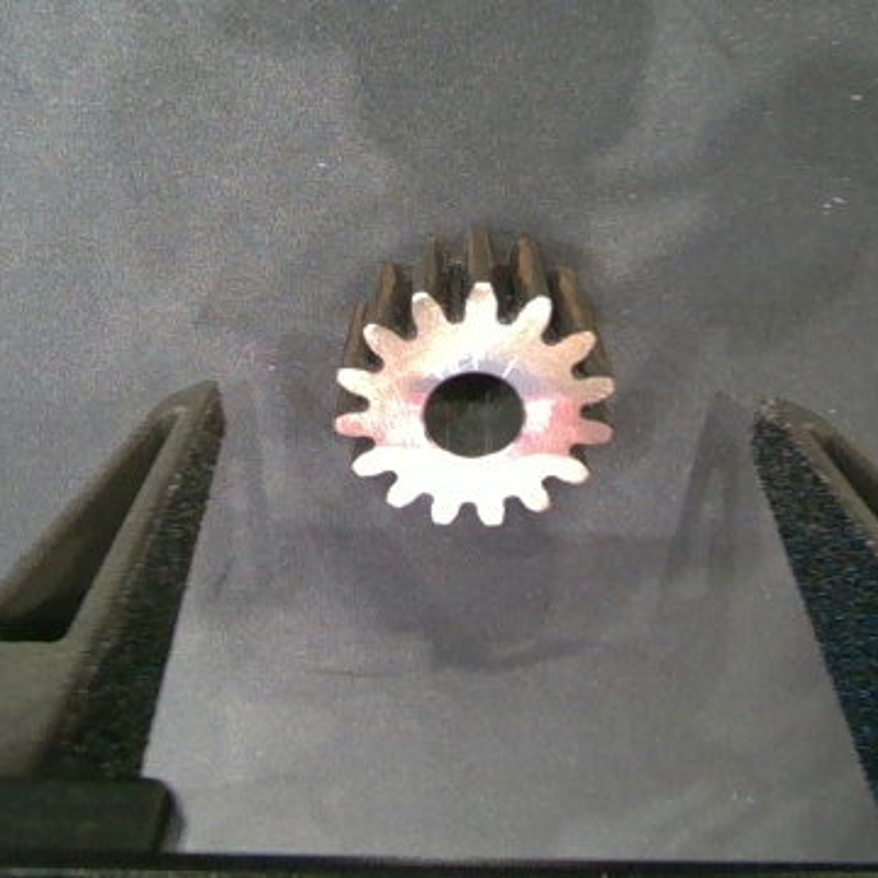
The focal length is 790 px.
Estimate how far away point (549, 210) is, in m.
0.12
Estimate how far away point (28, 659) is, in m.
0.07
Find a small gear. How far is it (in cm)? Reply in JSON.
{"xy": [484, 340], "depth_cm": 11.3}
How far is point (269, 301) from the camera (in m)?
0.13
